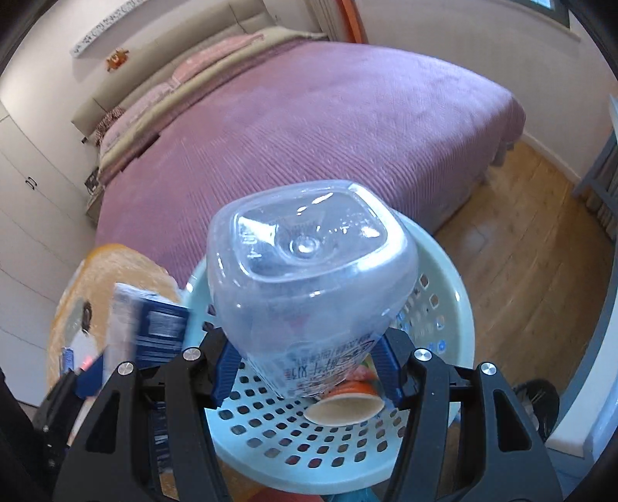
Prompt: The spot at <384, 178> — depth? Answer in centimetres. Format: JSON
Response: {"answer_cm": 44.0}

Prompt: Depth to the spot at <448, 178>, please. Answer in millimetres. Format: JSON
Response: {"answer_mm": 509}

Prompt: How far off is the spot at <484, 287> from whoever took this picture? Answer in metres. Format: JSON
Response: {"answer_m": 0.727}

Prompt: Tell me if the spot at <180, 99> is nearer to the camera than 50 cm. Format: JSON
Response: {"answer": false}

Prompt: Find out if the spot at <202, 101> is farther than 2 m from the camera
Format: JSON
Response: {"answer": false}

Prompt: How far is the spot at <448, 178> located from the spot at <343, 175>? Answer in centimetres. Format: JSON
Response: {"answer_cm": 28.9}

